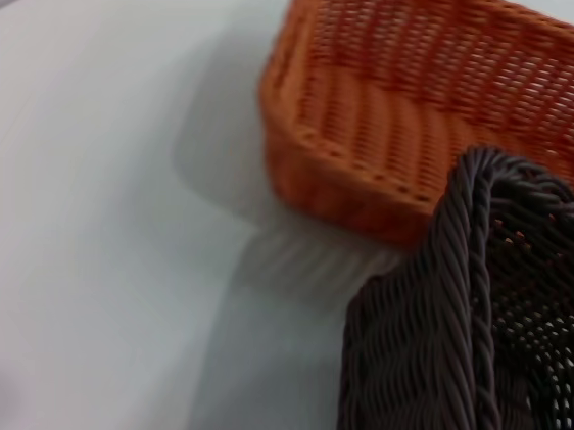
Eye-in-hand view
The white table at (104, 217) is at a depth of 37 cm.
Seen from the camera, the orange basket at (430, 94) lies at a depth of 52 cm.
In this photo, of point (234, 97) and point (466, 118), the one closer to the camera is point (234, 97).
A straight line from the orange basket at (430, 94) to the white table at (104, 217) would be 29 cm long.
Point (294, 299) lies at a distance from point (466, 118) of about 25 cm.
Of point (236, 30) and point (294, 299), the shallower in depth is point (294, 299).
Relative to the camera, point (50, 81) sits at a depth of 42 cm.
